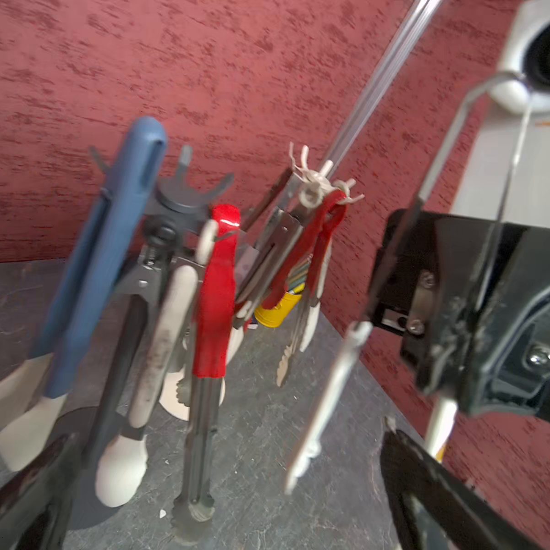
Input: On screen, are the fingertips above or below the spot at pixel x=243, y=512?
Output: Above
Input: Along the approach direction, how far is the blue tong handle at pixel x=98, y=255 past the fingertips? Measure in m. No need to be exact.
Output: About 0.08 meters
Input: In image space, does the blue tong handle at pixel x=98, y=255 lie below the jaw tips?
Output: No
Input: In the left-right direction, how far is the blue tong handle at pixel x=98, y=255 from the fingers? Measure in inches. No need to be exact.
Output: Left: 3 inches
